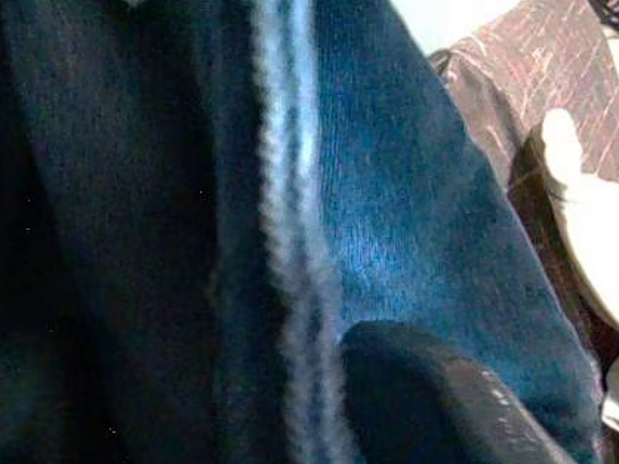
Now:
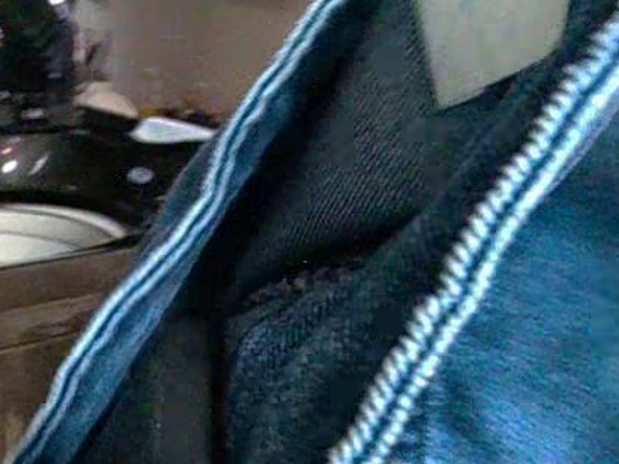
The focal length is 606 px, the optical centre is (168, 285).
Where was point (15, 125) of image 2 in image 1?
out of view
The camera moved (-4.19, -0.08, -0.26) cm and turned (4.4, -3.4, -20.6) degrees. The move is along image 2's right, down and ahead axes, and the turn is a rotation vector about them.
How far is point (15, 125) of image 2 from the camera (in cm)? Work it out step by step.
Match in image 1: out of view, so can't triangulate
Estimated depth ≈ 68.5 cm
